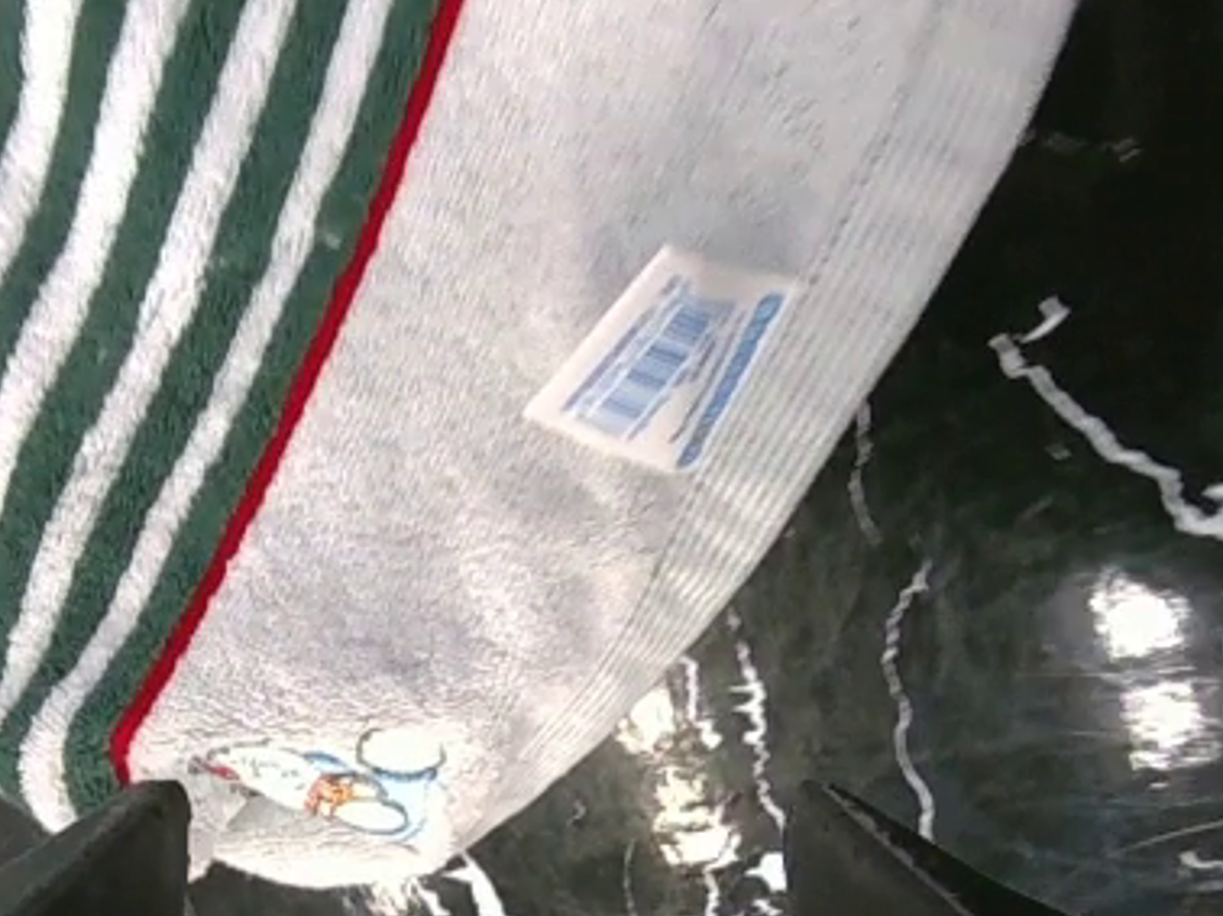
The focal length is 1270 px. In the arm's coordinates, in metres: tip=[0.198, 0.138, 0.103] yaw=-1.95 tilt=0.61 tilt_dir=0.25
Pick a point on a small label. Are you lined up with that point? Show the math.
Small label: at (648, 386)
Going straight down, the gripper lands at: (684, 575)
Gap right in the picture ≈ -0.007 m
Gap up in the picture ≈ 0.034 m
Picture right, in the arm's axes = (cos(yaw), sin(yaw)) = (cos(-1.95), sin(-1.95)) = (-0.370, -0.929)
Picture up, in the arm's axes = (-sin(yaw), cos(yaw)) = (0.929, -0.370)
Move = gap right × picture right + gap up × picture up = -0.007 × (-0.370, -0.929) + 0.034 × (0.929, -0.370) = (0.034, -0.006) m
Goal = tip + move = (0.198, 0.138) + (0.034, -0.006) = (0.232, 0.132) m
Length of the move = √(0.034² + (-0.006)²) = 0.035 m
Lined up (within 0.02 m)? 0.035 ≥ 0.02, so no
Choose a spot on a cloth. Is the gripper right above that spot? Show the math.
Cloth: at (121, 241)
Going straight down, the gripper lands at: (684, 575)
Gap right in the picture ≈ -0.111 m
Gap up in the picture ≈ 0.056 m
Picture right, in the arm's axes = (cos(yaw), sin(yaw)) = (cos(-1.95), sin(-1.95)) = (-0.370, -0.929)
Picture up, in the arm's axes = (-sin(yaw), cos(yaw)) = (0.929, -0.370)
Move = gap right × picture right + gap up × picture up = -0.111 × (-0.370, -0.929) + 0.056 × (0.929, -0.370) = (0.093, 0.082) m
Goal = tip + move = (0.198, 0.138) + (0.093, 0.082) = (0.291, 0.220) m
Length of the move = √(0.093² + 0.082²) = 0.124 m
Lined up (within 0.02 m)? 0.124 ≥ 0.02, so no
